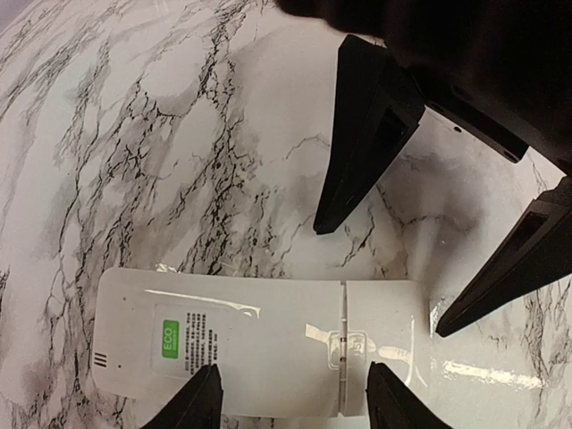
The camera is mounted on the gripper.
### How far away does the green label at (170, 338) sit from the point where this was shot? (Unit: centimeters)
10.4 cm

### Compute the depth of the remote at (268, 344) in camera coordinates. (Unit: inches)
4.1 in

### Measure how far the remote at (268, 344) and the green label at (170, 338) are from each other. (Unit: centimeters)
3.8 cm

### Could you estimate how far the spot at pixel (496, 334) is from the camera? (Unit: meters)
0.121 m

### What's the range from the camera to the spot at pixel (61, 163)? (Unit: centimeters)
15.0 cm

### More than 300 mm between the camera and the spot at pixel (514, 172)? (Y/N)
N

